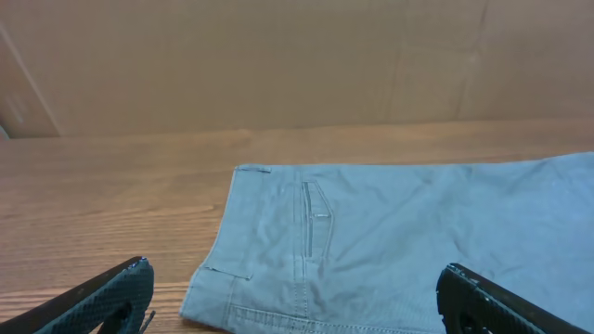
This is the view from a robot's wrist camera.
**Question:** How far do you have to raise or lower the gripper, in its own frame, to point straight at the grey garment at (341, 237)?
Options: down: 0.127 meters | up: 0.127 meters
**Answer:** down: 0.127 meters

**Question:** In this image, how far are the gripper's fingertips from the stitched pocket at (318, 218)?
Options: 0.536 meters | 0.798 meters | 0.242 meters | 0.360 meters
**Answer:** 0.242 meters

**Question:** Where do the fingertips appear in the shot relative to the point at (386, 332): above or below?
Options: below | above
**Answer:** above

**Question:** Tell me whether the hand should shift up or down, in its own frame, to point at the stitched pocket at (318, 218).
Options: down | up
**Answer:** down

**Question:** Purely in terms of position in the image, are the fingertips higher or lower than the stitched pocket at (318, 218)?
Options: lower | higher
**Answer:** lower

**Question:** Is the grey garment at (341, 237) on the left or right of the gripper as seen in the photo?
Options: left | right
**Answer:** right

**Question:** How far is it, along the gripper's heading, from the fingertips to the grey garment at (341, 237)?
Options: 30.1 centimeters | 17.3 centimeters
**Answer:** 17.3 centimeters

